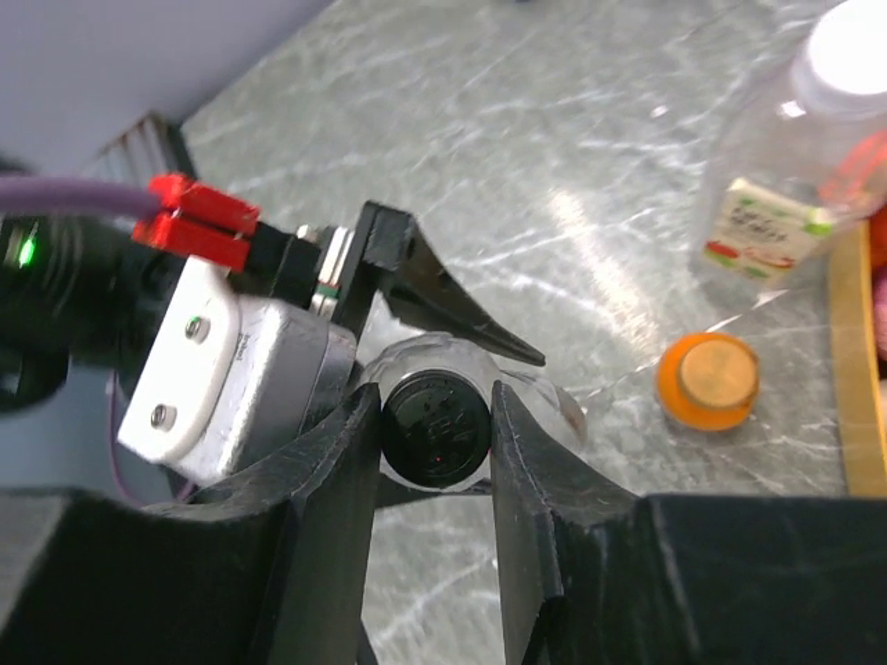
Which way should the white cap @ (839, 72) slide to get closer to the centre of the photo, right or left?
left
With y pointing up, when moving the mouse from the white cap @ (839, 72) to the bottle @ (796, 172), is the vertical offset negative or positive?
negative
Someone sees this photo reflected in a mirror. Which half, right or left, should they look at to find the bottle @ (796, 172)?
left
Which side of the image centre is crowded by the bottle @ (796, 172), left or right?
right
